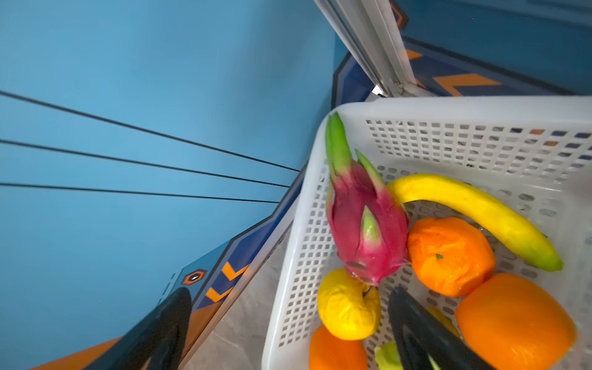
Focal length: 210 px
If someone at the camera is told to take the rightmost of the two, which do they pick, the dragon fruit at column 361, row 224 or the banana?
The banana
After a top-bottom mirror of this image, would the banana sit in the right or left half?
Right
